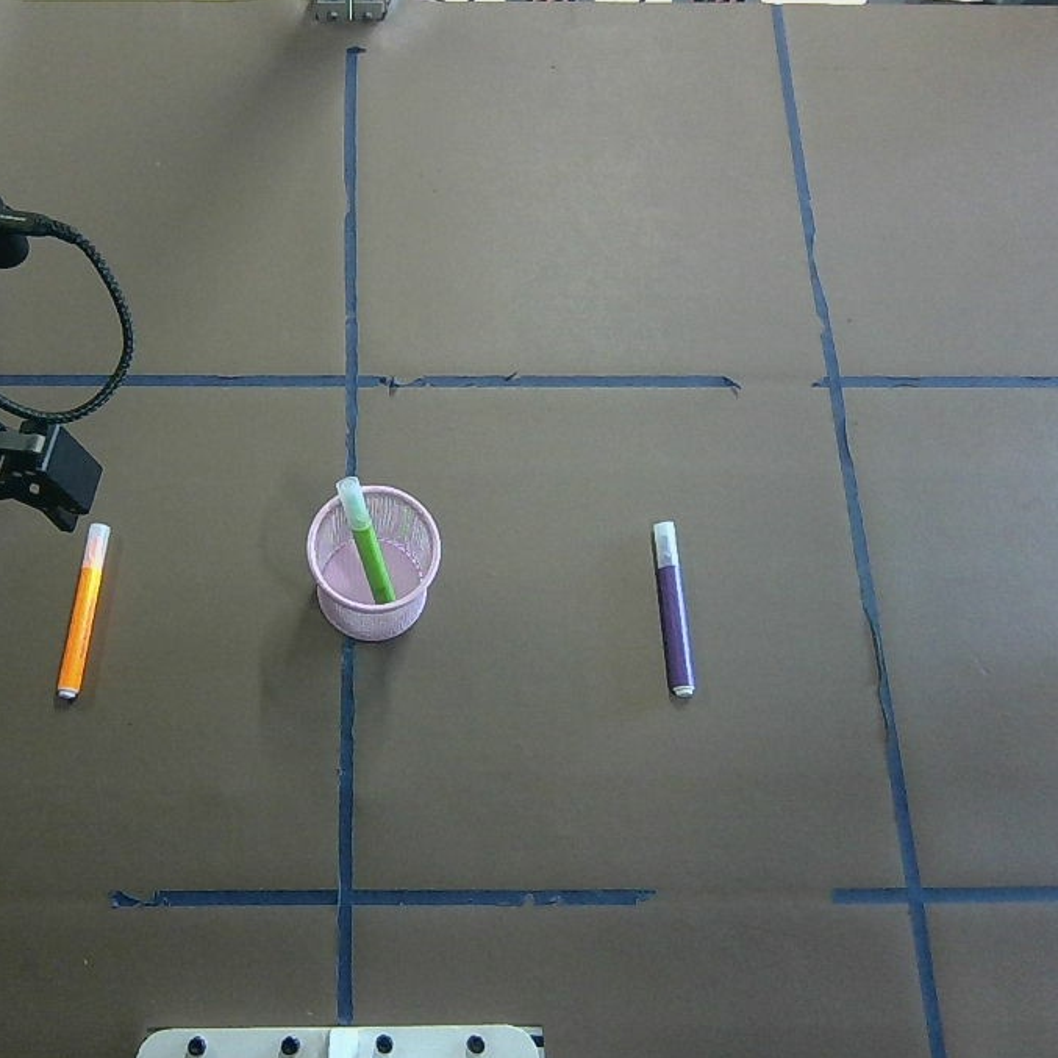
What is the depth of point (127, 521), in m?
0.86
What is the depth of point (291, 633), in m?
0.82
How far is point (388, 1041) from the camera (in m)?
0.71
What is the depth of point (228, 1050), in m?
0.71
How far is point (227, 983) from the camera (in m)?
0.74
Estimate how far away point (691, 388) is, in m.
0.90
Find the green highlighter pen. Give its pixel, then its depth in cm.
(350, 494), 75.4 cm
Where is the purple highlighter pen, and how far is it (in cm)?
(675, 619), 81.7 cm
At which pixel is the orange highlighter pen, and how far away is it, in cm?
(96, 546), 84.1 cm
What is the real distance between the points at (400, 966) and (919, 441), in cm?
57.8
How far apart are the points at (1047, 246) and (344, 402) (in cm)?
62.6
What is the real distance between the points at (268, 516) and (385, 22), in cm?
50.0
